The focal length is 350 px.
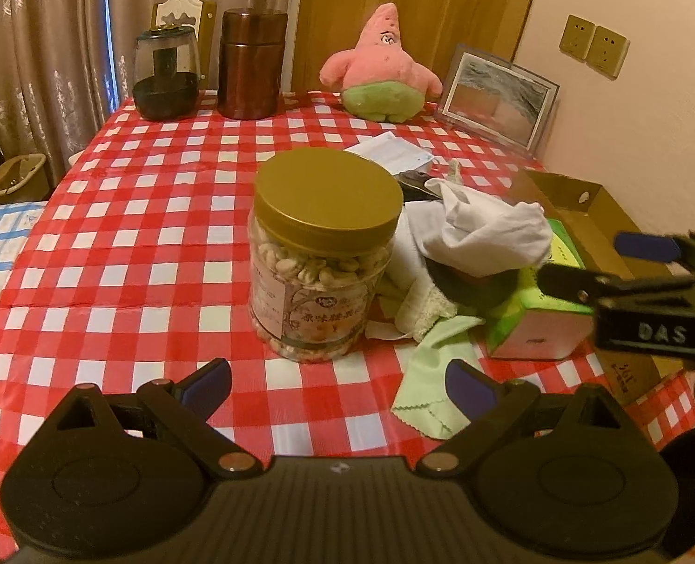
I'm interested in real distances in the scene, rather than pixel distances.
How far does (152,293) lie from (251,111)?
15.28 inches

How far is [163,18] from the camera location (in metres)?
0.840

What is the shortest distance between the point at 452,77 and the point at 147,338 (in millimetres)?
676

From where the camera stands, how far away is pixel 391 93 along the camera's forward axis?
534mm

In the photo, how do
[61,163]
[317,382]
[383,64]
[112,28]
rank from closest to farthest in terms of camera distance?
[317,382]
[383,64]
[112,28]
[61,163]

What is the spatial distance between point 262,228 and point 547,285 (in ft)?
0.543

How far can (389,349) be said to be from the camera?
0.955 ft

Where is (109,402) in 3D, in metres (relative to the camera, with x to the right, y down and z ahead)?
(-0.064, 0.033, 0.074)

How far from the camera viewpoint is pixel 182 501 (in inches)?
1.74

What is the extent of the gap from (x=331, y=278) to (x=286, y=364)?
3.94 inches

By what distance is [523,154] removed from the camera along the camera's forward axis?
0.599m

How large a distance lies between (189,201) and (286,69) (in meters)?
0.422

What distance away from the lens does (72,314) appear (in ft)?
0.823

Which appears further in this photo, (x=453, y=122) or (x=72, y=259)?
(x=453, y=122)

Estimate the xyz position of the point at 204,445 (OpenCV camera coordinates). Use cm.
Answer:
(-2.9, 3.4, 6.2)

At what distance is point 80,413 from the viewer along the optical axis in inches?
2.63

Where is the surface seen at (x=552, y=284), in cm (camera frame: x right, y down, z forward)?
(11.0, 0.1, 16.4)

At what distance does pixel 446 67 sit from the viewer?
655 mm

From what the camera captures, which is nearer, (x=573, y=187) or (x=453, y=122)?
(x=573, y=187)

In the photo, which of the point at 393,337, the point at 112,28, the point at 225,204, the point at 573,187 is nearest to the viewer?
the point at 393,337

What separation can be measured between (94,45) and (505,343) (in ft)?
5.771

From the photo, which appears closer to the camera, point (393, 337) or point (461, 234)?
point (461, 234)

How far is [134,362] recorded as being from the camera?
0.241 metres
